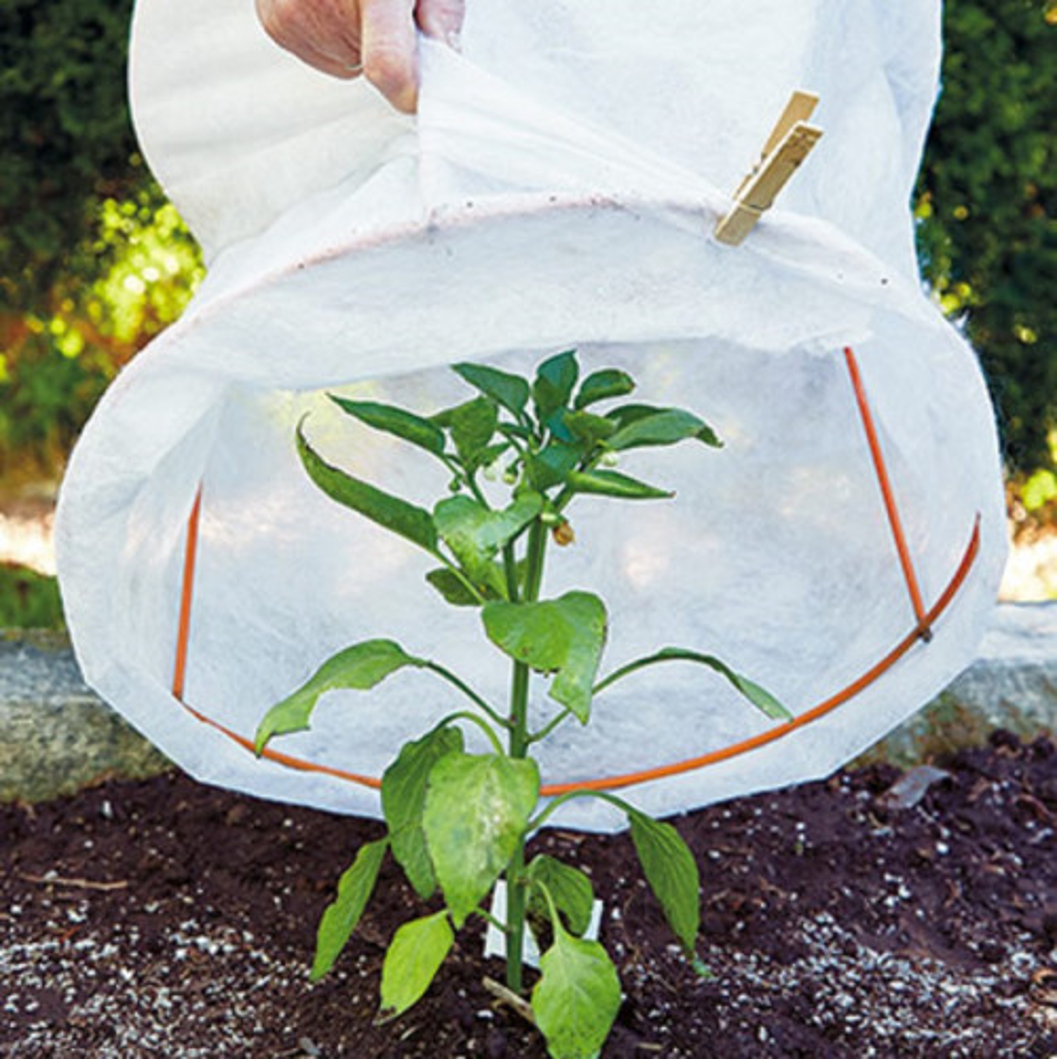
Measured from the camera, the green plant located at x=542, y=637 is 1.072 m away.
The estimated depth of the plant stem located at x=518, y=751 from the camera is 1.202 m.
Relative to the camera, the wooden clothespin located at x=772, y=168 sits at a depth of 1.011 m.
